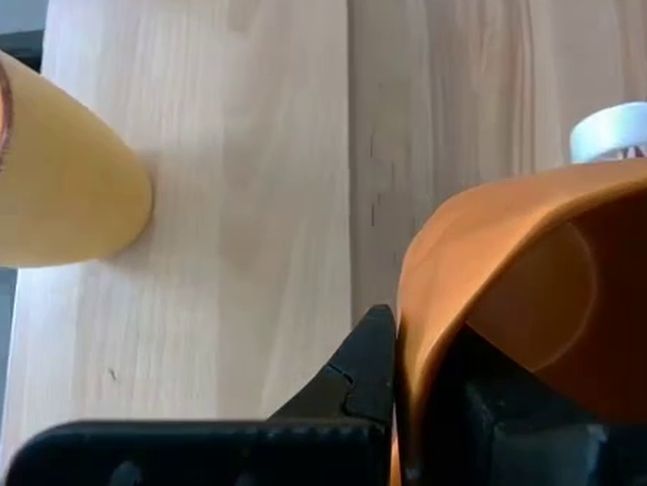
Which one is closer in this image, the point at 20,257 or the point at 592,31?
the point at 20,257

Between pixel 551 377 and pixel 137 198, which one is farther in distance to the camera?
pixel 137 198

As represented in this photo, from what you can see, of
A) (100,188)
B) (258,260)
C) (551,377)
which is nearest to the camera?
(551,377)

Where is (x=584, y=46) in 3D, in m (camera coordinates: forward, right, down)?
(0.268, 0.159, -0.120)

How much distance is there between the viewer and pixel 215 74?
0.28 meters

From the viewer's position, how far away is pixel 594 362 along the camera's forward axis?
0.432 feet

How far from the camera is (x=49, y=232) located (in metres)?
0.20

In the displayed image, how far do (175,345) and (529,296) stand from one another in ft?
0.60

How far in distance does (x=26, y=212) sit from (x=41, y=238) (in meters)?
0.02

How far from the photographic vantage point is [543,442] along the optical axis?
0.147 ft

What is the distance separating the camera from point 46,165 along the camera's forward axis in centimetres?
18.8

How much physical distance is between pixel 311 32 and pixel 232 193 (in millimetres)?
102

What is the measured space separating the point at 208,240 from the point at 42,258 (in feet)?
0.25

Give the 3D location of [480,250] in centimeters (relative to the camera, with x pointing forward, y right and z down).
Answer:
(7.7, 2.7, 0.1)

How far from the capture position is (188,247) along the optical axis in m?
0.26

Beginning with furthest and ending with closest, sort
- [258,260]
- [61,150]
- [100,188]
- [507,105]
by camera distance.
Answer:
[507,105] → [258,260] → [100,188] → [61,150]

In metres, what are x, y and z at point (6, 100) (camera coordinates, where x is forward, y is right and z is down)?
(0.173, -0.109, -0.049)

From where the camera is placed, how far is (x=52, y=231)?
205mm

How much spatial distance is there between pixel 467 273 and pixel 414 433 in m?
0.03

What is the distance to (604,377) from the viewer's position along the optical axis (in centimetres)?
12.6

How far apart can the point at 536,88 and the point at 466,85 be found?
0.04 m

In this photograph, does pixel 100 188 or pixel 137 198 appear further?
pixel 137 198

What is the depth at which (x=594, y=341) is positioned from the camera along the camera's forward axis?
137 mm
